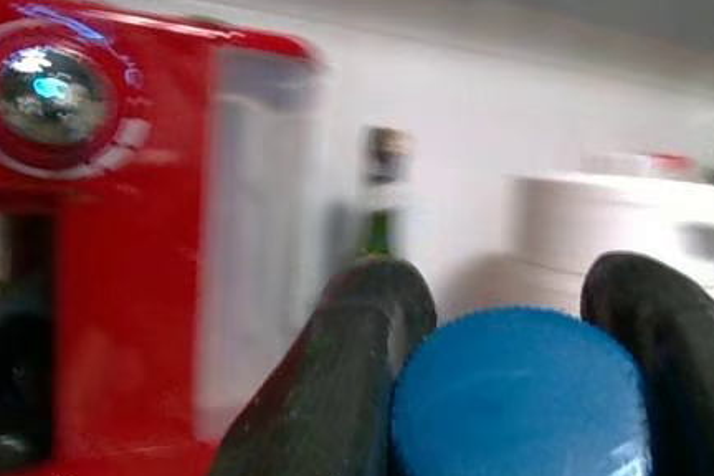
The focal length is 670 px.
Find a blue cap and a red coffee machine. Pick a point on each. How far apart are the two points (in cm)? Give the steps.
Blue cap: at (518, 447), depth ≈ 6.6 cm
Red coffee machine: at (66, 240), depth ≈ 34.0 cm
Offset across the image ≈ 20.3 cm
Depth offset = 34.0 - 6.6 = 27.4 cm
Straight-line distance = √(offset across the image² + depth offset²) = √(20.3² + 27.4²) = 34.1 cm
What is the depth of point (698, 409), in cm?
6.5
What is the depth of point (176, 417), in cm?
37.3
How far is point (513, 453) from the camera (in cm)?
6.5
